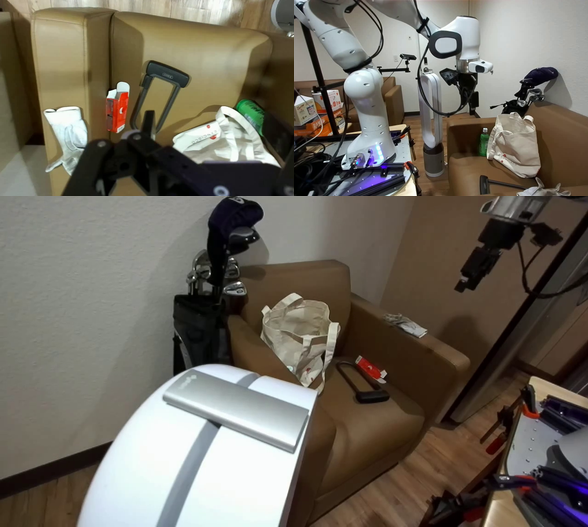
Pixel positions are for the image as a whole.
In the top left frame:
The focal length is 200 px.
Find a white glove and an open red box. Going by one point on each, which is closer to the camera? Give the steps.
White glove: at (68, 136), depth ≈ 42.7 cm
Open red box: at (116, 110), depth ≈ 66.4 cm
Comparison: 42.7 < 66.4
Closer to the camera: white glove
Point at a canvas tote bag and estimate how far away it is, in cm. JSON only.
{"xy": [204, 136], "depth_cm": 74.4}
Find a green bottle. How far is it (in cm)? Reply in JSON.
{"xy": [250, 113], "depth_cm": 69.9}
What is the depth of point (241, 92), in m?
0.731
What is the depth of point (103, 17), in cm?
51.1
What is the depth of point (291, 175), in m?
0.077
